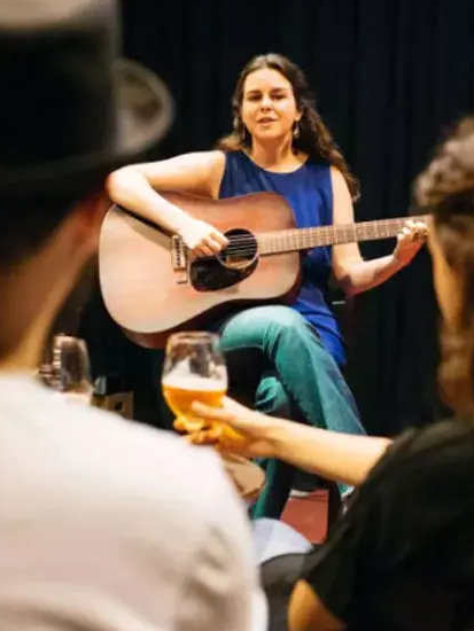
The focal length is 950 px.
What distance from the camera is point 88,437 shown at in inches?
23.7

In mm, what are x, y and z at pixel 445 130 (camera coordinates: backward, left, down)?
(-1365, -298, -265)

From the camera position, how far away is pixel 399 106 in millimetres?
2704

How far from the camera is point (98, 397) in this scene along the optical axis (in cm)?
271

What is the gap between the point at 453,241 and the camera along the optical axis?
3.53 feet

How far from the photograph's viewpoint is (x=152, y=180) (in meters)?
2.35

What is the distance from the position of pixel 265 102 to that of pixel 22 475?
1.79 metres

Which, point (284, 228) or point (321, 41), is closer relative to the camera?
point (284, 228)

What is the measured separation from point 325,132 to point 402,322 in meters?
0.61

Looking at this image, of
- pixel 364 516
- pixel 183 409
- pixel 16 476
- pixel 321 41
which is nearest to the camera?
pixel 16 476

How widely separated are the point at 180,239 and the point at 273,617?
3.81 ft

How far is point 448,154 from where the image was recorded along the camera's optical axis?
3.67 feet

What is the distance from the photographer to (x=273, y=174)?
7.50ft

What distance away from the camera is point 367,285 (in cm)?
225

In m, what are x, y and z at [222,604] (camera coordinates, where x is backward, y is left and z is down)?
(-0.62, 0.01, 0.19)

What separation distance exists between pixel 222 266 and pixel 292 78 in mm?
477

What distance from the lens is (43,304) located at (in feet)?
2.29

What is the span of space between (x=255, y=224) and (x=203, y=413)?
3.37ft

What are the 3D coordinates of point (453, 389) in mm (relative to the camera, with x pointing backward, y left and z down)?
(-1129, -256, 87)

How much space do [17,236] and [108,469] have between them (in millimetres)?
187

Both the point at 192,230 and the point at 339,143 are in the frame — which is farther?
the point at 339,143

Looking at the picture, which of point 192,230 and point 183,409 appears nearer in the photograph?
point 183,409

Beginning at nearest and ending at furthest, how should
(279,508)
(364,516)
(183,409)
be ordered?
(364,516) < (183,409) < (279,508)
